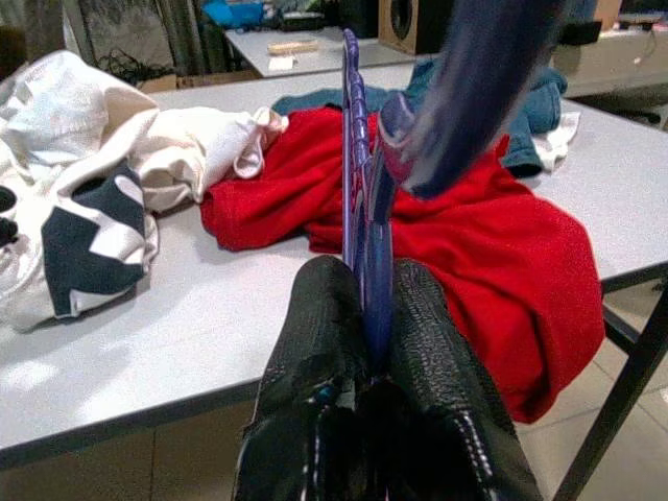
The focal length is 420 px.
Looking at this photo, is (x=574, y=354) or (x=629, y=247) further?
(x=629, y=247)

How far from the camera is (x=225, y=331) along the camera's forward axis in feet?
0.865

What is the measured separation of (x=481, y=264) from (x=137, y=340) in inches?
8.38

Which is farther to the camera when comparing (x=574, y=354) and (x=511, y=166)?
(x=511, y=166)

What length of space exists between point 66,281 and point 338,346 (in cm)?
25.6

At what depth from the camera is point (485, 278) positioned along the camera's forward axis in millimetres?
239

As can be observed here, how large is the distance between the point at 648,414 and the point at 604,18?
0.901 meters

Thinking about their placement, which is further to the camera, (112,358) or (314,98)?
(314,98)

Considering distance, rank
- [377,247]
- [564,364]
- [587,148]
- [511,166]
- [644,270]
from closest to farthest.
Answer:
1. [377,247]
2. [564,364]
3. [644,270]
4. [511,166]
5. [587,148]

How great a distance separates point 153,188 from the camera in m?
0.361

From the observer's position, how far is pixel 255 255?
0.326m

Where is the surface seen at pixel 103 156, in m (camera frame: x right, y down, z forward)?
(-0.161, -0.067, 0.300)

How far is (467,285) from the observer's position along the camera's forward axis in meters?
0.241

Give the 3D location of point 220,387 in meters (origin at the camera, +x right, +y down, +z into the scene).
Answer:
(-0.060, 0.074, 0.232)

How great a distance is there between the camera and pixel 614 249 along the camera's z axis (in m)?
0.319

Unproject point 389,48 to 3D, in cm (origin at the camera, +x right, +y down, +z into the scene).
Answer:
(13.6, -47.8, 100.0)

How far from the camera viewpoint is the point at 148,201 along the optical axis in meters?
0.364

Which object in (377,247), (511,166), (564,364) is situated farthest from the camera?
(511,166)

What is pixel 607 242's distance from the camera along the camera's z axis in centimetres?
32.7

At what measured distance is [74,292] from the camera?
0.263 meters

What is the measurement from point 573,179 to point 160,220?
394 millimetres

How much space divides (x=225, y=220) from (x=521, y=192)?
0.803 feet

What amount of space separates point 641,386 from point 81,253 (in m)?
0.658
